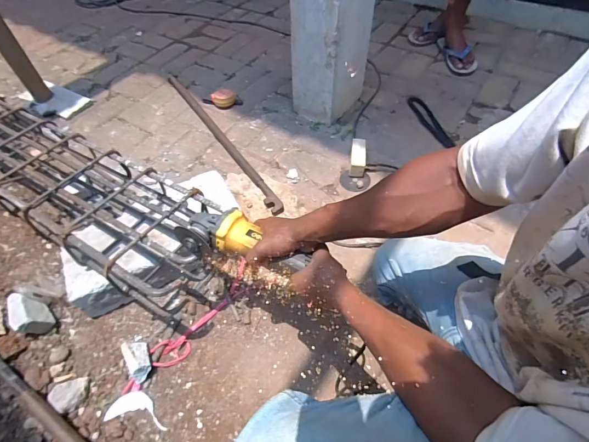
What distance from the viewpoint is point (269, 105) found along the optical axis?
50.30 inches

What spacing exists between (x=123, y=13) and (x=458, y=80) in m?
1.857

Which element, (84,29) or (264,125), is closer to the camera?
(264,125)

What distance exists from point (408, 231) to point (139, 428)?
0.598 m

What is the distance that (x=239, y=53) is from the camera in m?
1.582

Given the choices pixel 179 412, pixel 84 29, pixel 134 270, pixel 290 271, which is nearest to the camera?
pixel 290 271

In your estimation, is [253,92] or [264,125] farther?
[253,92]

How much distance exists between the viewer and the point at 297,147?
1.116 m

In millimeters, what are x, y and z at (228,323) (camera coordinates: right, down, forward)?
(-149, 229, 750)

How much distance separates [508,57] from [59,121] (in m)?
1.829

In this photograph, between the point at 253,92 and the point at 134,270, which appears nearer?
the point at 134,270

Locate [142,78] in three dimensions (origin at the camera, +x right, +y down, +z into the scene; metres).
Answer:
(-0.660, -0.617, 1.448)

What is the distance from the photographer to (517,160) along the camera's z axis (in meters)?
0.287

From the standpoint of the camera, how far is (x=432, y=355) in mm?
323

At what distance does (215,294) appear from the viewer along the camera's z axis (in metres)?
0.791

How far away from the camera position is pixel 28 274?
0.818 meters

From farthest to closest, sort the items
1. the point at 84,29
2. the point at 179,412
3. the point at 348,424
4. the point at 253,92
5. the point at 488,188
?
1. the point at 84,29
2. the point at 253,92
3. the point at 179,412
4. the point at 488,188
5. the point at 348,424

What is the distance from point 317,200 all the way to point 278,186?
124 mm

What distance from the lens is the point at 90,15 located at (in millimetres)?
1956

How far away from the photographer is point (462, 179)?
0.350 metres

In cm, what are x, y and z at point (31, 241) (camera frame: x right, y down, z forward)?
(-70.5, 5.4, 88.4)

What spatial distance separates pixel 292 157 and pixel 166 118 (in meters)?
0.550

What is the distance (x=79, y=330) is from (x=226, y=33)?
1.556 meters
